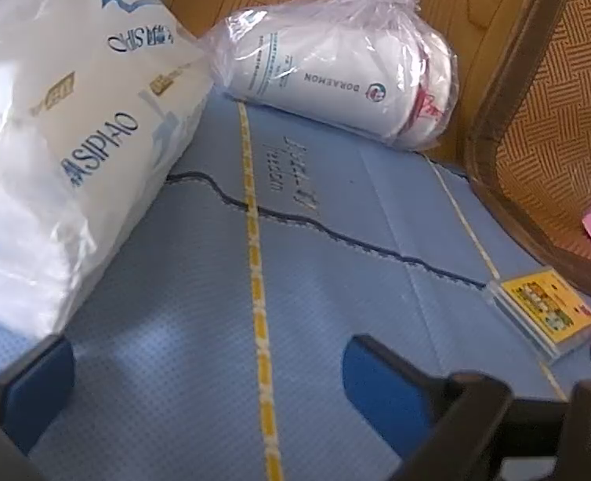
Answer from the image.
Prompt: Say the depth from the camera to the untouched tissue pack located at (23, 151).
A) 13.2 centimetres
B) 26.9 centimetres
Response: A)

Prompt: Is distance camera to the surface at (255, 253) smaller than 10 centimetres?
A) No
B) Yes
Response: A)

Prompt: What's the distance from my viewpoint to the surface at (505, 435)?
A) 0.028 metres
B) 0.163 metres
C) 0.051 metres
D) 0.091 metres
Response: D)

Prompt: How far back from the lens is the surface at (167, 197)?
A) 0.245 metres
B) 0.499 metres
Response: A)

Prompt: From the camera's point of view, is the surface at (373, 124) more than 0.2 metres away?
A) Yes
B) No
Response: A)

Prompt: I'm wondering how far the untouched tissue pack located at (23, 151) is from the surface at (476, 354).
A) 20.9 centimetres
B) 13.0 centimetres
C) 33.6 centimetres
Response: A)

